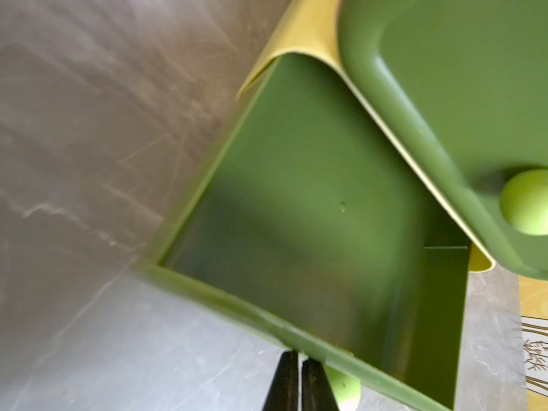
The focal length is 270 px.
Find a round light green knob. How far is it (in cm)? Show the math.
Location: (540, 195)
Edges: (540, 169), (540, 235)
Size in pixels = 235 - 169 = 66 px
Physical size ≈ 2.3 cm
Distance = focal length · physical size / size in pixels = 270 · 2.3 / 66 = 9.4 cm
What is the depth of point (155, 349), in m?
0.12
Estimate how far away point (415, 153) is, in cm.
11.2
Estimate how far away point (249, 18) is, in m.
0.17
